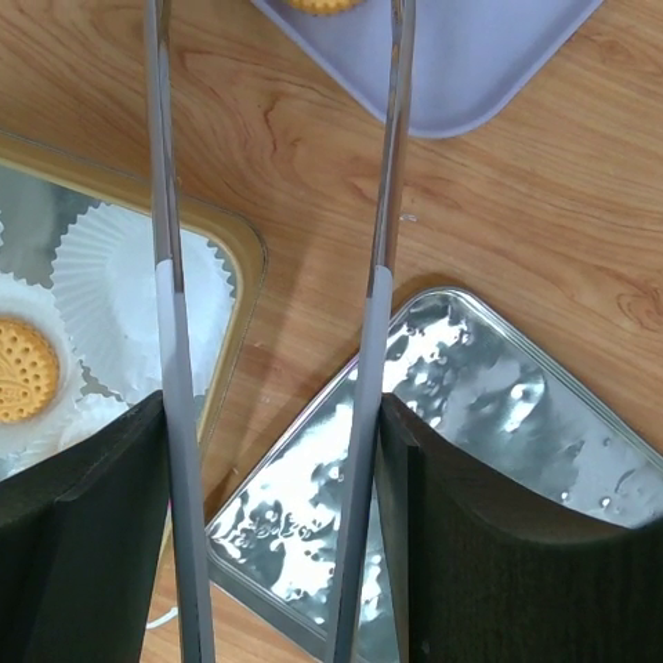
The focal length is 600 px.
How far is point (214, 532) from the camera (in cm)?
29.4
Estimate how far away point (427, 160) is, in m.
0.243
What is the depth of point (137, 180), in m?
0.251
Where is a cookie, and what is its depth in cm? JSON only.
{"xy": [4, 368], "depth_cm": 26.1}
